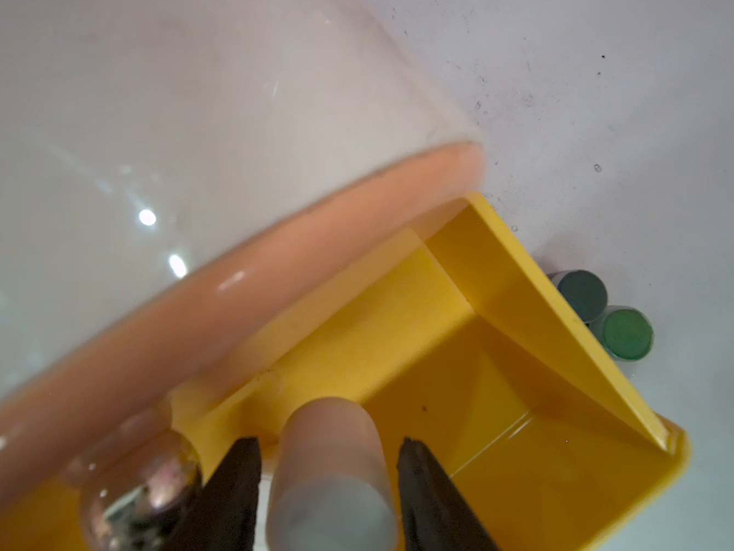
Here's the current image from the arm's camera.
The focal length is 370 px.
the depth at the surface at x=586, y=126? 30.1 cm
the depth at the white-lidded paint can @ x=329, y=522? 8.1 cm
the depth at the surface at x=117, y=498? 6.7 cm
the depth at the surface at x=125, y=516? 6.7 cm
